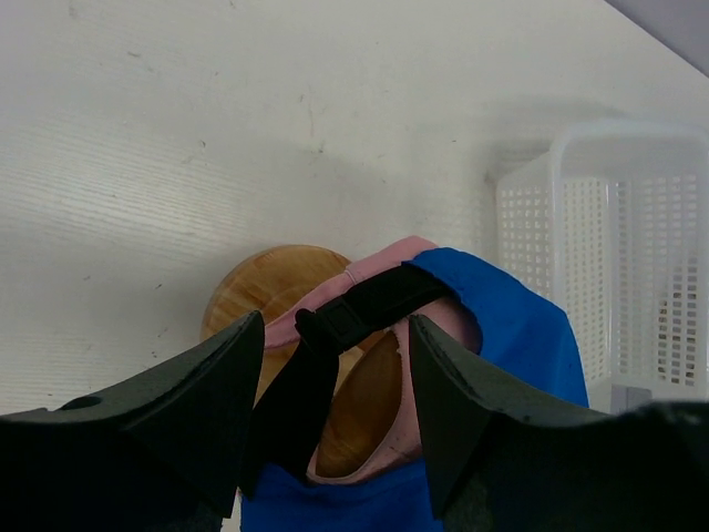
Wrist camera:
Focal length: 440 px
depth of point (605,95)
(Unit: cm)
53
How much distance lies between point (176,310) and point (435,471), point to point, in cm?
27
How far are point (198,433) and point (353,251) from each other, in cm?
31
Out of point (140,38) and point (435,471), which is closer in?
point (435,471)
Distance of point (176,310) from the lens, in cm?
33
